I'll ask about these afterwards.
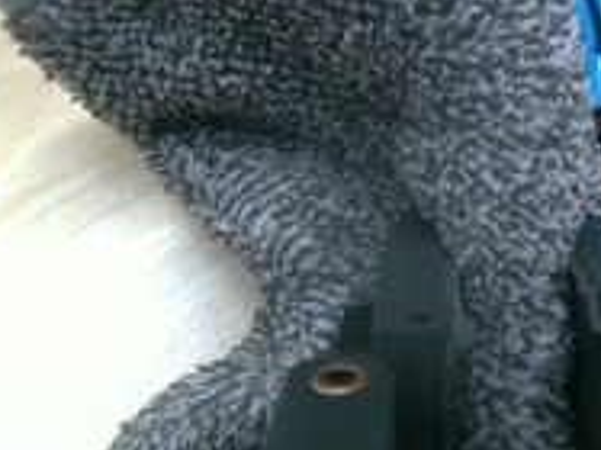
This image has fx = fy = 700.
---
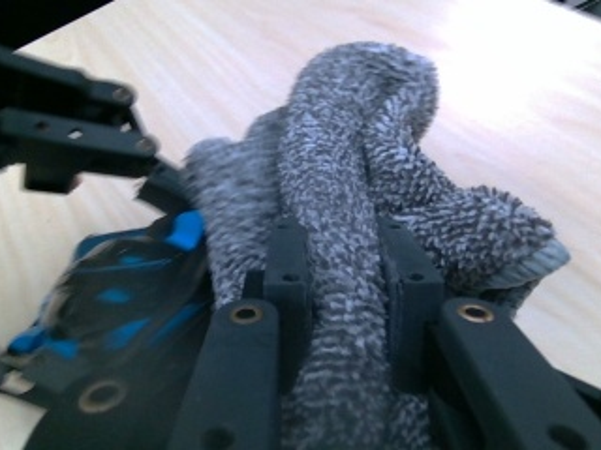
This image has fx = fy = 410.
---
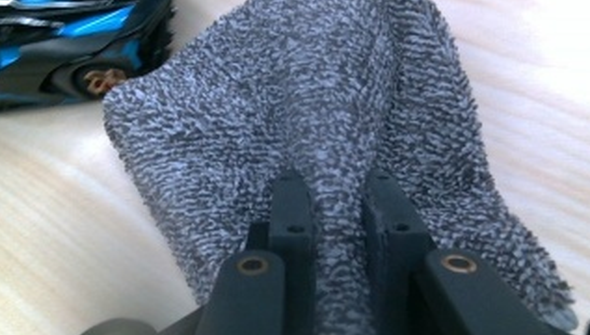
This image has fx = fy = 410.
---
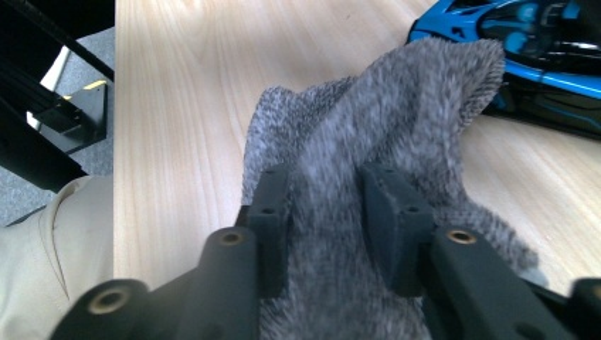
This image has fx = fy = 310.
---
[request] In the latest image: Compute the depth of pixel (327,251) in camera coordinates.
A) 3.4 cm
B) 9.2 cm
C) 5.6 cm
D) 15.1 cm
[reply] B
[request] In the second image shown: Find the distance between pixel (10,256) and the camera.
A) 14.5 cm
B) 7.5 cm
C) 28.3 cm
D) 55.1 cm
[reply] C
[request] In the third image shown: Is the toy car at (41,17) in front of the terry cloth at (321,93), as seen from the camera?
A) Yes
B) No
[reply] B
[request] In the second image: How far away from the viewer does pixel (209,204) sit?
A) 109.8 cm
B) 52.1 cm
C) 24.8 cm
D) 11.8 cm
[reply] D
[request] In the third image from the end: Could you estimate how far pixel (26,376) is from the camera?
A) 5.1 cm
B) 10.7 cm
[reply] B
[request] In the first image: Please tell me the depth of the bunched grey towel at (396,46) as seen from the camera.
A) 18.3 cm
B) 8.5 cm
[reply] B
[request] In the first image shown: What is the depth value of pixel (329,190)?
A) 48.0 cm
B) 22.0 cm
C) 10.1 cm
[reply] C
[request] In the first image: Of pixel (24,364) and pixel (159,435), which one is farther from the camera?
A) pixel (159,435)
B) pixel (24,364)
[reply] B
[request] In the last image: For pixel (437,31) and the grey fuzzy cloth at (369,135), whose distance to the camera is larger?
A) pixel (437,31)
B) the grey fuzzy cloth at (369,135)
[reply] A
